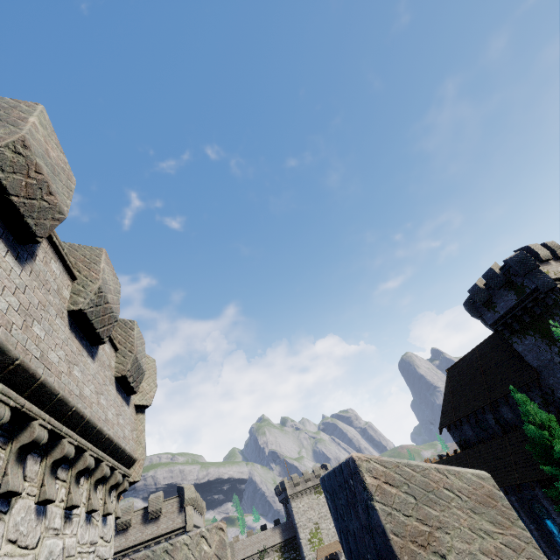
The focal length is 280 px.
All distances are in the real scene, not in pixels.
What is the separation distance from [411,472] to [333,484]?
95 centimetres

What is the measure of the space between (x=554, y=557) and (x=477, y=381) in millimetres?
13795

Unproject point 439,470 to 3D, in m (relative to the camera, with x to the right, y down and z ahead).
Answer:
(1.47, 1.76, 2.59)

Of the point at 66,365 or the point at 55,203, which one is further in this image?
the point at 66,365

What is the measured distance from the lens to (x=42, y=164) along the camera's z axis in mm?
4074

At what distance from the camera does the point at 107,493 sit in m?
6.69

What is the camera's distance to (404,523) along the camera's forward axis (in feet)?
7.51

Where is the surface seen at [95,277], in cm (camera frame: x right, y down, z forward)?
(-392, -5, 596)

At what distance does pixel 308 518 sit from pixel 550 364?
2195 inches

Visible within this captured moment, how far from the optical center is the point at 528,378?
2470cm

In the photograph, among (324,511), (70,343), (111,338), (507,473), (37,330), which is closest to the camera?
(37,330)

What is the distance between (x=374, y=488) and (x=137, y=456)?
8639 millimetres

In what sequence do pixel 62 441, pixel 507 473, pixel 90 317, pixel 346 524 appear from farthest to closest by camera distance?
pixel 507 473 → pixel 90 317 → pixel 62 441 → pixel 346 524

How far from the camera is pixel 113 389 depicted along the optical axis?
7.32 m

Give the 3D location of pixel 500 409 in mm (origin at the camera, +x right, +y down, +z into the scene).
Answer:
(21761, 12762, 27688)

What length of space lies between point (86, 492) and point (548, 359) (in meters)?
31.8

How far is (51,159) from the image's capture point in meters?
4.40

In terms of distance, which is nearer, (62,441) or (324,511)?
(62,441)

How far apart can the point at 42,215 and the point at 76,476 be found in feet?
15.9

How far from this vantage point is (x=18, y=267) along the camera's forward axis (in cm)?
406

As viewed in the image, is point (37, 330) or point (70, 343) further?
point (70, 343)

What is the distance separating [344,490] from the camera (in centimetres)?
284

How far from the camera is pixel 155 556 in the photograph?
3.68 metres
